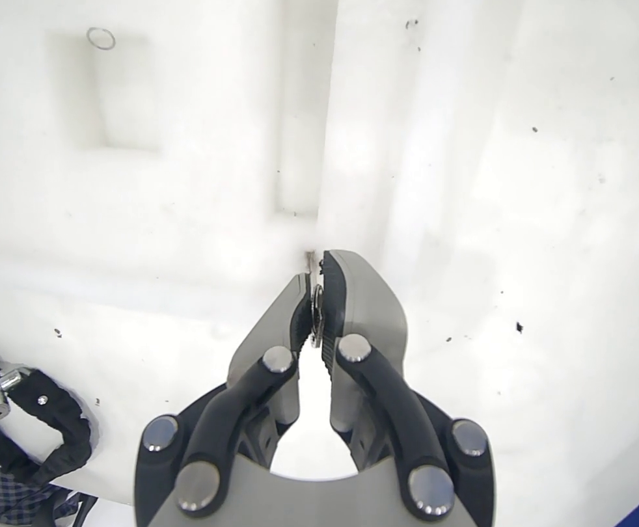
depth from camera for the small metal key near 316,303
Estimated at 119 mm.
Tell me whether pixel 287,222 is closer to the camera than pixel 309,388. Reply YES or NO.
YES
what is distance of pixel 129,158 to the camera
Roughly 173 mm from the viewpoint.
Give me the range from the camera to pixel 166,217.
About 188 mm.
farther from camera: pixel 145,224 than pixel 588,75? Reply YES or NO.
YES
